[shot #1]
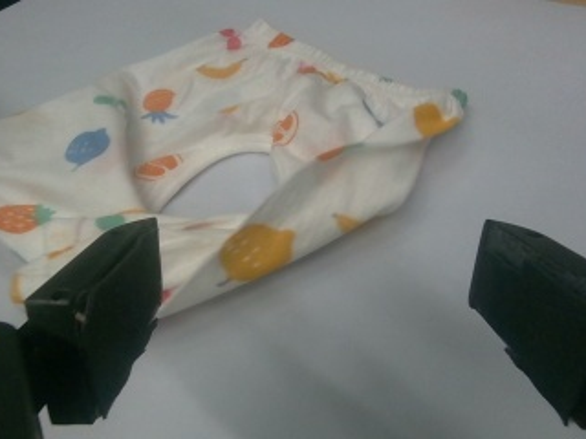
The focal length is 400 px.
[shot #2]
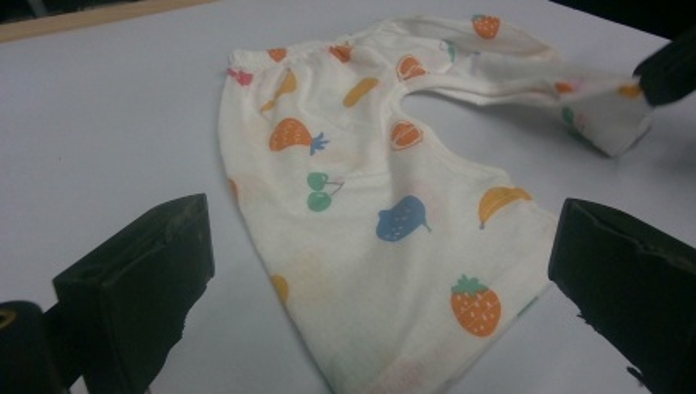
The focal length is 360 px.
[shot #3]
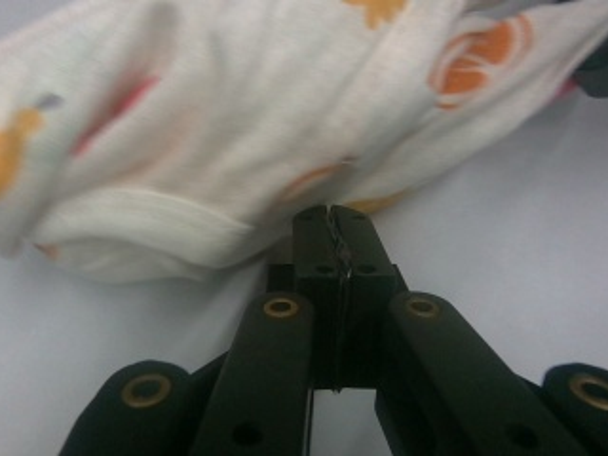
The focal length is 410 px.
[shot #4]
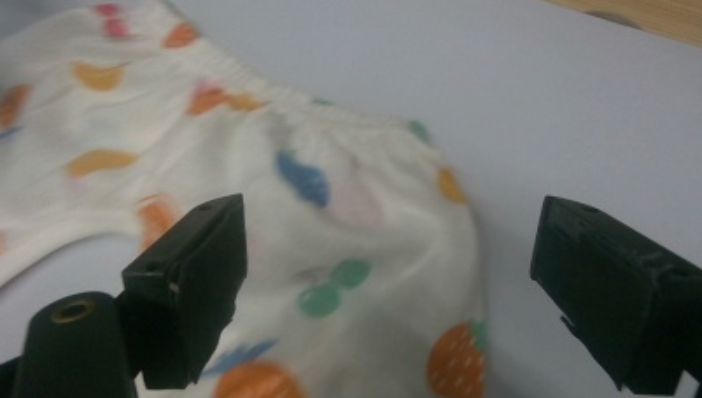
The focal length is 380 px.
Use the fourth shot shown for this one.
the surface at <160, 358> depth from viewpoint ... 64 millimeters
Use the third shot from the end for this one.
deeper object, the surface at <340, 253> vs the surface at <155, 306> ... The surface at <340, 253>
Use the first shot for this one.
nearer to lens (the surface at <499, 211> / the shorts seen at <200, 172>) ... The surface at <499, 211>
